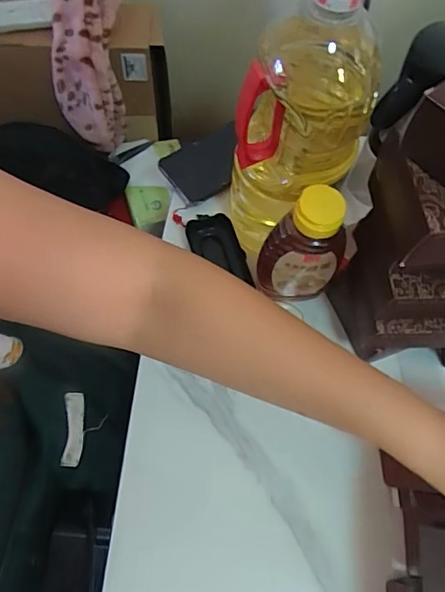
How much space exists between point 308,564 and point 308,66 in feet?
1.385

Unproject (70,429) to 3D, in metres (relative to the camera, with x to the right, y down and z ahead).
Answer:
(-0.144, 0.126, 0.458)

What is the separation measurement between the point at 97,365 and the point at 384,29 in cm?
69.1

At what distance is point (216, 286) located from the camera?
1.126 ft

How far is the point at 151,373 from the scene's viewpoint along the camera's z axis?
49.0cm

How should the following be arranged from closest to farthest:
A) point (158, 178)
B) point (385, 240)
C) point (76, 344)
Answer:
1. point (385, 240)
2. point (76, 344)
3. point (158, 178)

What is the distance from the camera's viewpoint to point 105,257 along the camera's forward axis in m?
0.308

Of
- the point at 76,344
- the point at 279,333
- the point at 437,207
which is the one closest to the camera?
the point at 437,207

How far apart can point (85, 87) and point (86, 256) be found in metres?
0.399

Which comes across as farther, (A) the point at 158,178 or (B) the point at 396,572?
(A) the point at 158,178

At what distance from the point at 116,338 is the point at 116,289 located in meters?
0.042

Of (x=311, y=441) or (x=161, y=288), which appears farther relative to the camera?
(x=311, y=441)

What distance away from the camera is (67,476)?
1.479 ft

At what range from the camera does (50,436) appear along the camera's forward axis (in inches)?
17.51

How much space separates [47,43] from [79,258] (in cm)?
44.3

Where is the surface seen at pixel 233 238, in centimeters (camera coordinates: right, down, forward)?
(1.1, -6.4, 54.0)

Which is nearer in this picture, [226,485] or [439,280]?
[439,280]

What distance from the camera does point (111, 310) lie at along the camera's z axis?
32.1cm

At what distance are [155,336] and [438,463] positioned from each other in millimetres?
205

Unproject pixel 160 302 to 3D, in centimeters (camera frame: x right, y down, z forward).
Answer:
(-4.2, 0.4, 32.8)

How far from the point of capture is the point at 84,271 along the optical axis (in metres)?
0.302

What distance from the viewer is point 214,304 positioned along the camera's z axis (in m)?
0.337

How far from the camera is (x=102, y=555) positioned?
40.3cm
